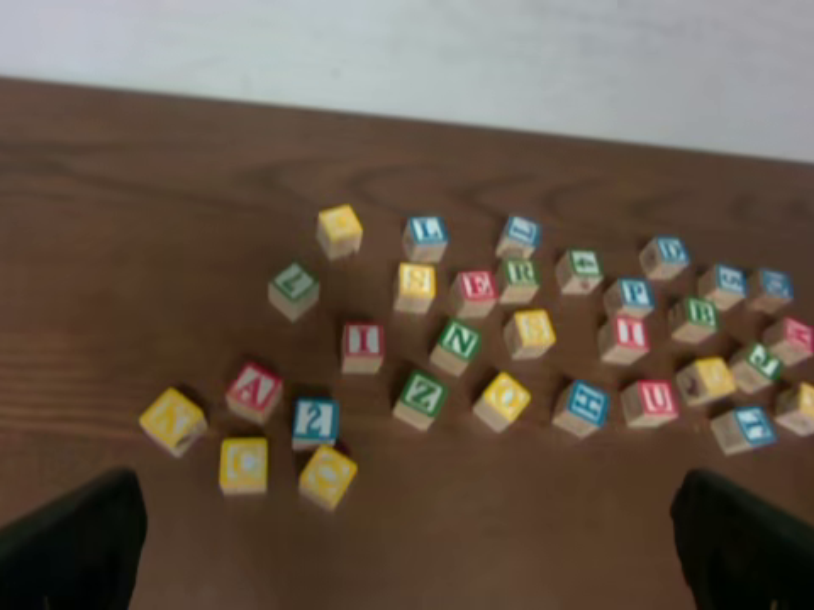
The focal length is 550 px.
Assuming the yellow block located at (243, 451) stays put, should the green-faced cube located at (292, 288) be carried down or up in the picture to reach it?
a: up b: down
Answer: b
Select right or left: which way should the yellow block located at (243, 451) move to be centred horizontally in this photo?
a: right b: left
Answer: a
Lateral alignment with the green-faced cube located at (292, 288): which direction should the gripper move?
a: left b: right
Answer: a
